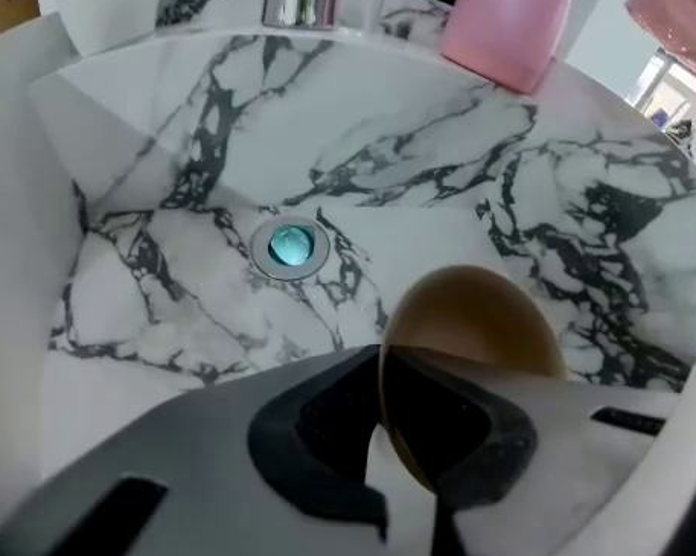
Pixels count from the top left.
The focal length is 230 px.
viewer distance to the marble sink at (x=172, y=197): 164 millimetres.
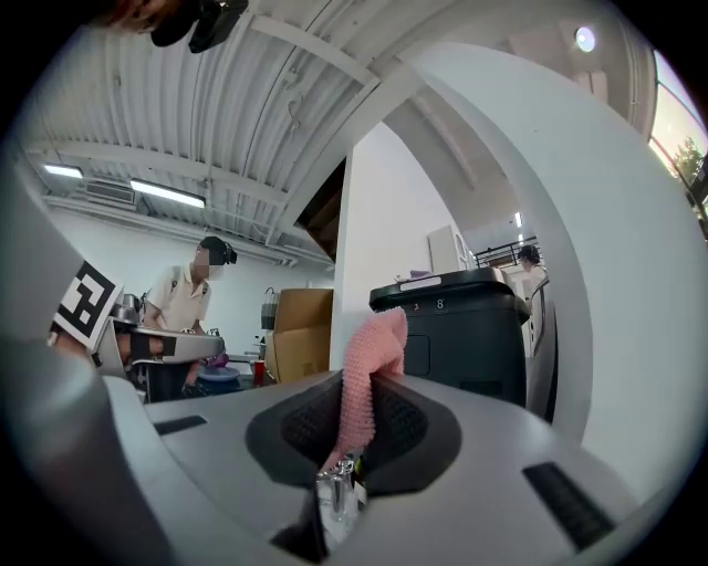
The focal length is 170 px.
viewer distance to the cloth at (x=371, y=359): 99 millimetres.
